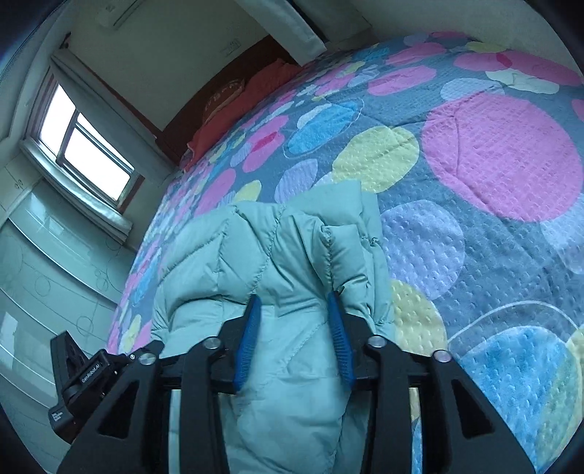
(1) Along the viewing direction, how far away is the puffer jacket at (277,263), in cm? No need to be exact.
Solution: 13 cm
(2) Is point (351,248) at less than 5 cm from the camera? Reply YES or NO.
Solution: NO
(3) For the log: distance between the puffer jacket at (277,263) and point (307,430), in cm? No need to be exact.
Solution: 9 cm
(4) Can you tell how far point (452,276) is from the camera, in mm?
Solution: 110 mm
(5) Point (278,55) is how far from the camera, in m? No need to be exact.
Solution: 1.21 m
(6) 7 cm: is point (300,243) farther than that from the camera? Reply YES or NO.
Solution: YES
